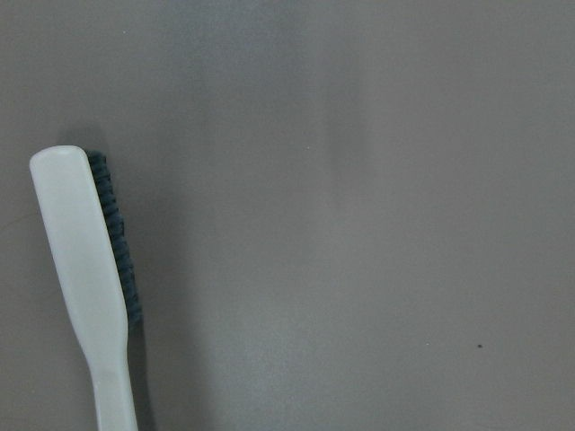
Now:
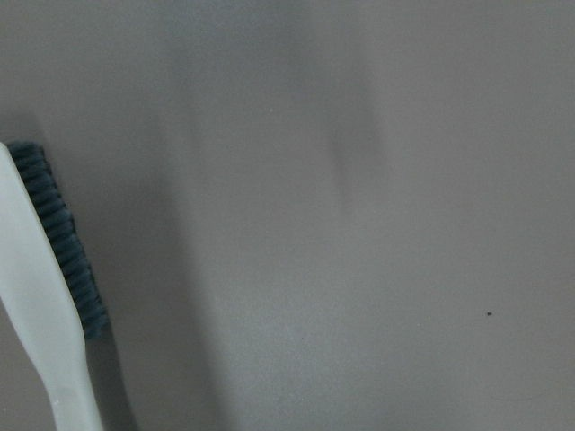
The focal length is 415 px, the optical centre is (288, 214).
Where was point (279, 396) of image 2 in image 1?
[287, 403]
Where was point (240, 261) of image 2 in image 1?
[266, 275]
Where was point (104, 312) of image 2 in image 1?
[139, 309]
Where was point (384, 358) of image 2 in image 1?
[384, 376]
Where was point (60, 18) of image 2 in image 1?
[137, 49]
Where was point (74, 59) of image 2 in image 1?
[144, 85]
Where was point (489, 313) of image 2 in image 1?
[479, 345]
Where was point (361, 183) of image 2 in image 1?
[378, 217]
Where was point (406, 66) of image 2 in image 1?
[425, 123]
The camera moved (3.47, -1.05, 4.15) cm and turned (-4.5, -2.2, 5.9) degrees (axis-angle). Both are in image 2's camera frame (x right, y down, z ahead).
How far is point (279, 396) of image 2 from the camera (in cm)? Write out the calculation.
Match in image 1: (287, 403)
Lens distortion: small
With the camera's turn undone = (287, 403) rotated by (4.5, 2.2, -5.9) degrees = (320, 364)
Shift in x = 320 − 279 = 41 px
Pixels from centre = 320 − 288 = 32 px
Depth = (focal length × move right − pixels from centre × move ahead) / shift = (415 × 3.47 − 32 × 4.15) / 41 = (1440.05 − 132.8) / 41 = 1307.25 / 41 = 31.9 cm
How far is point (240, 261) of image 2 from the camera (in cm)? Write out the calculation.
Match in image 1: (266, 275)
Lens distortion: small
With the camera's turn undone = (266, 275) rotated by (4.5, 2.2, -5.9) degrees = (287, 243)
Shift in x = 287 − 240 = 47 px
Pixels from centre = 287 − 288 = -1 px
Depth = (focal length × move right − pixels from centre × move ahead) / shift = (415 × 3.47 − (-1) × 4.15) / 47 = (1440.05 − (-4.15)) / 47 = 1444.2 / 47 = 30.7 cm
